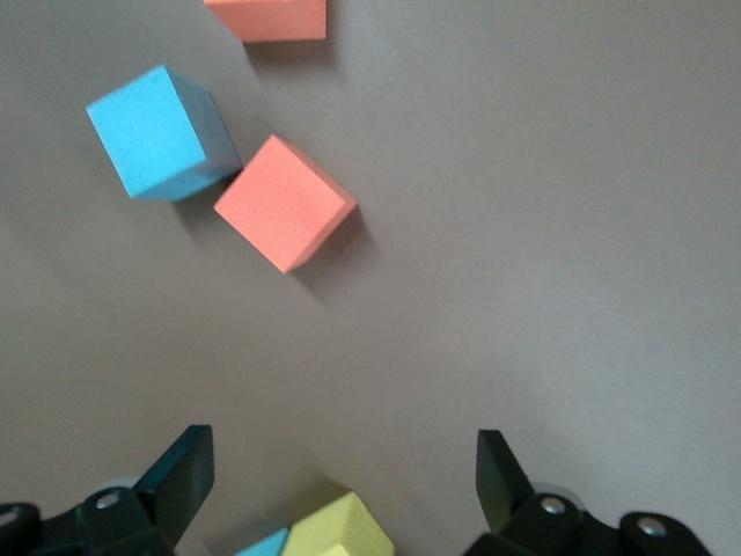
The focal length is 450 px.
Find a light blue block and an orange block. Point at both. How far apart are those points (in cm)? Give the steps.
Light blue block: pixel (163, 133), depth ≈ 27.6 cm
Orange block: pixel (252, 20), depth ≈ 28.4 cm
Difference across the image ≈ 9.2 cm
Depth difference = 28.4 - 27.6 = 0.8 cm
Distance = sqrt(difference across the image^2 + depth difference^2) = sqrt(9.2^2 + 0.8^2) = 9.2 cm
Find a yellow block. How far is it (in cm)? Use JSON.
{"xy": [343, 529], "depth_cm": 32.2}
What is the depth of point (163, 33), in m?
0.32
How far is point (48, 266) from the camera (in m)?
0.36
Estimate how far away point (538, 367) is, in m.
0.34
